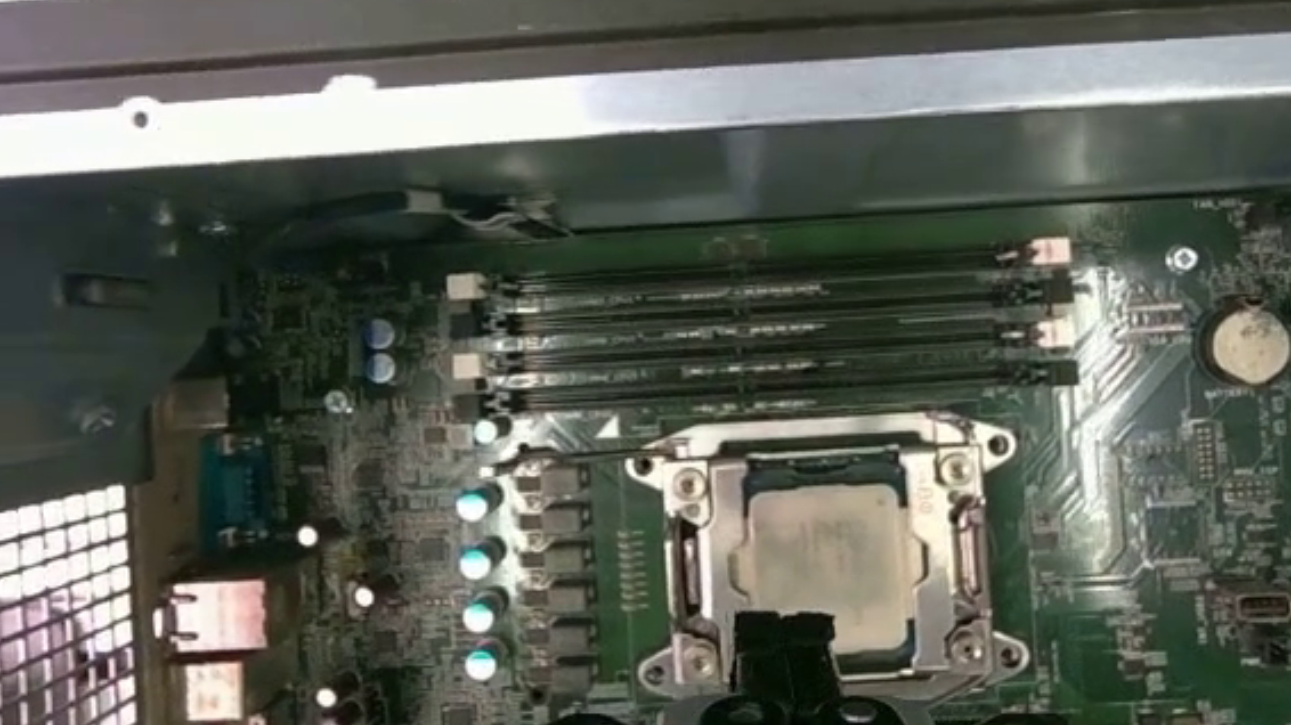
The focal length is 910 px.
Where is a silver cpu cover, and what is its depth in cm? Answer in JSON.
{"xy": [847, 516], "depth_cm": 23.2}
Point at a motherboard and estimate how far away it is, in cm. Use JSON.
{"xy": [1038, 443], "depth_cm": 23.9}
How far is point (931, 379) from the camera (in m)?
0.24
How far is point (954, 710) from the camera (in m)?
0.24
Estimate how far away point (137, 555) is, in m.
0.21
